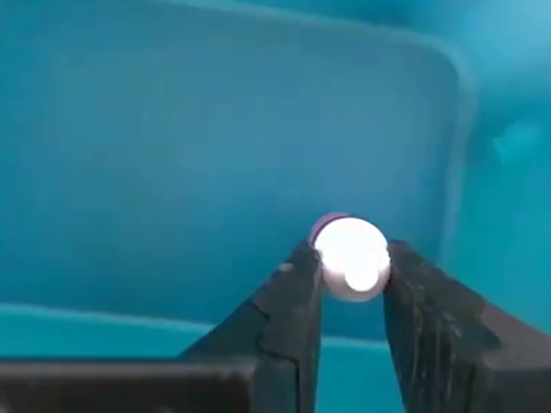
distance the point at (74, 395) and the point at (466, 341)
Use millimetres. Roughly 48 millimetres in a straight line.
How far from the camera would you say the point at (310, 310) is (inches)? It's about 3 inches away.
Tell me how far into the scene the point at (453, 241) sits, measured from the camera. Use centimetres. Approximately 16 centimetres.
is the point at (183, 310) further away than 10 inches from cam no
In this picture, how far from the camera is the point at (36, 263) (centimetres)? 15 centimetres or so.
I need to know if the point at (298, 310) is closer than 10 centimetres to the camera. yes
